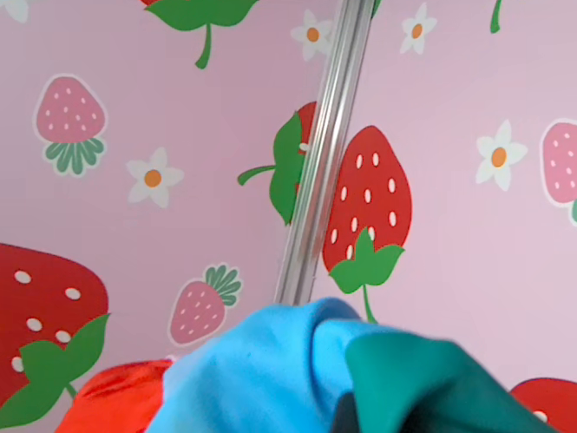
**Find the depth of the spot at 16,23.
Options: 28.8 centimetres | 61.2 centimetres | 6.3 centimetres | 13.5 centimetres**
61.2 centimetres

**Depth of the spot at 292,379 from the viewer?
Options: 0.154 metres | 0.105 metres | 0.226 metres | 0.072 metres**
0.105 metres

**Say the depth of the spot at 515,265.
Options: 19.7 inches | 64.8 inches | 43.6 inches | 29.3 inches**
19.7 inches

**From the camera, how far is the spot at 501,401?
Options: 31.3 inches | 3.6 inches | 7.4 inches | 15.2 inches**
3.6 inches

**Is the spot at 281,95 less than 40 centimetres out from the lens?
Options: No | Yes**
No

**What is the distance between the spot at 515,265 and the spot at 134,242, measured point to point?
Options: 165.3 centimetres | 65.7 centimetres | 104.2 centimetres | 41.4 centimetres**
41.4 centimetres

